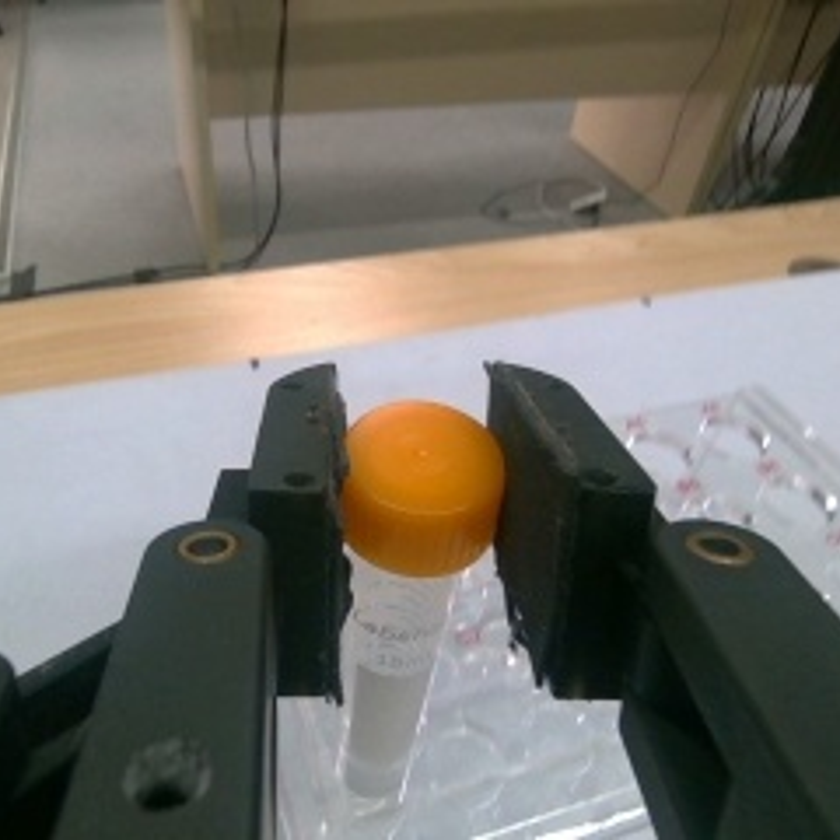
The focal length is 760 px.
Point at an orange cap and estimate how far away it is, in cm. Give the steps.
Location: (425, 481)
Edge pixels: (423, 404), (423, 575)
Size in pixels = 575 − 404 = 171 px
Real size ≈ 2.4 cm
Depth = focal length × real size / size in pixels = 760 × 2.4 / 171 = 10.7 cm
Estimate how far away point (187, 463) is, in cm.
28.7
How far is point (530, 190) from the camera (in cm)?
199.9
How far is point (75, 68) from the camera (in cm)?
256.2
